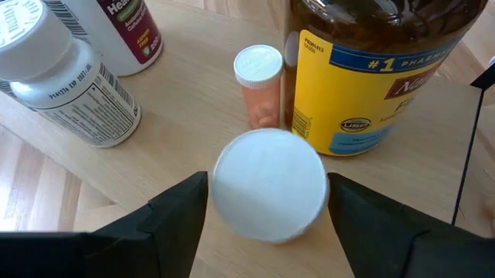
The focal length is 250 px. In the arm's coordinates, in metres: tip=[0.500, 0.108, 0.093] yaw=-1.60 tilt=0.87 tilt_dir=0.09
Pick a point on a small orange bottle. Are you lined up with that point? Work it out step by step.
Small orange bottle: pixel (258, 62)
Going straight down, the gripper lands at: (279, 215)
Error right in the picture ≈ -0.004 m
Error up in the picture ≈ 0.070 m
Picture right, in the arm's axes = (cos(yaw), sin(yaw)) = (cos(-1.60), sin(-1.60)) = (-0.029, -1.000)
Picture up, in the arm's axes = (-sin(yaw), cos(yaw)) = (1.000, -0.029)
Move = error right × picture right + error up × picture up = -0.004 × (-0.029, -1.000) + 0.070 × (1.000, -0.029) = (0.070, 0.002) m
Goal = tip + move = (0.500, 0.108) + (0.070, 0.002) = (0.570, 0.110) m
Length of the move = √(0.070² + 0.002²) = 0.070 m
Lined up (within 0.02 m)? 0.070 ≥ 0.02, so no
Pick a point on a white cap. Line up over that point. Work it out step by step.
White cap: pixel (35, 35)
Going straight down, the gripper lands at: (279, 215)
Error right in the picture ≈ -0.121 m
Error up in the picture ≈ 0.078 m
Picture right, in the arm's axes = (cos(yaw), sin(yaw)) = (cos(-1.60), sin(-1.60)) = (-0.029, -1.000)
Picture up, in the arm's axes = (-sin(yaw), cos(yaw)) = (1.000, -0.029)
Move = error right × picture right + error up × picture up = -0.121 × (-0.029, -1.000) + 0.078 × (1.000, -0.029) = (0.082, 0.119) m
Goal = tip + move = (0.500, 0.108) + (0.082, 0.119) = (0.582, 0.227) m
Length of the move = √(0.082² + 0.119²) = 0.145 m
Lined up already (within 0.02 m)? 0.145 ≥ 0.02, so no
